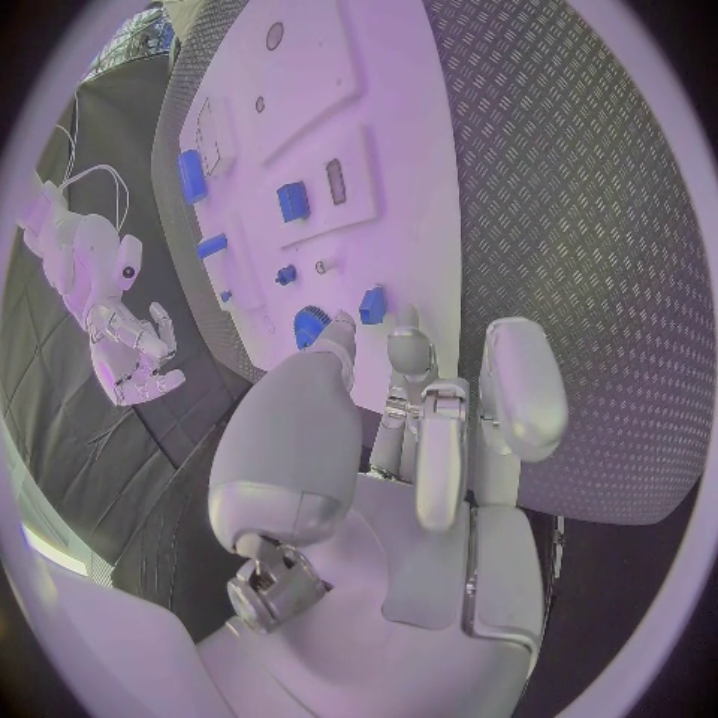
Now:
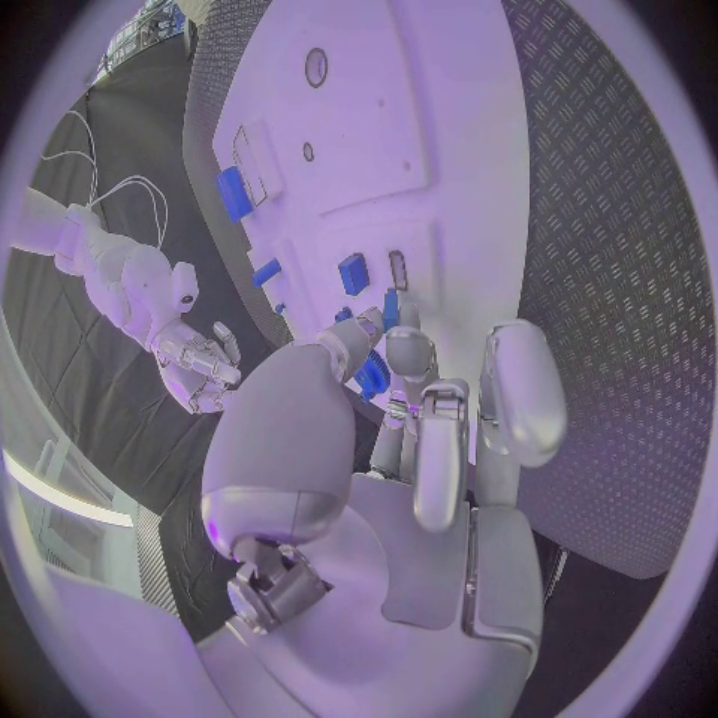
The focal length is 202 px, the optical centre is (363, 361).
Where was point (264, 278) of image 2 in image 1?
[208, 252]
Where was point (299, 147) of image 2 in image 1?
[253, 103]
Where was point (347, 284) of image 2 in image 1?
[286, 210]
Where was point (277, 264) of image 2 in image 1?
[224, 238]
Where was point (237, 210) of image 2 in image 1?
[192, 189]
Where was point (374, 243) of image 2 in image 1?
[312, 165]
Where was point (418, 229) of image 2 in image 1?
[351, 132]
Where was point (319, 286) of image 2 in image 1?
[262, 251]
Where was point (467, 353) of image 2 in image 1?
[416, 262]
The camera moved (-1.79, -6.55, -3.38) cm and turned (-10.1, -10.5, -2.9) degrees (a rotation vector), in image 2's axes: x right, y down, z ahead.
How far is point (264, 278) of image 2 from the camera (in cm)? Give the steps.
In image 1: (208, 252)
Lens distortion: too large to triangulate
Depth ~ 22.8 cm
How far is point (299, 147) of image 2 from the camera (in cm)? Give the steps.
In image 1: (253, 103)
Lens distortion: too large to triangulate
Depth ~ 12.2 cm
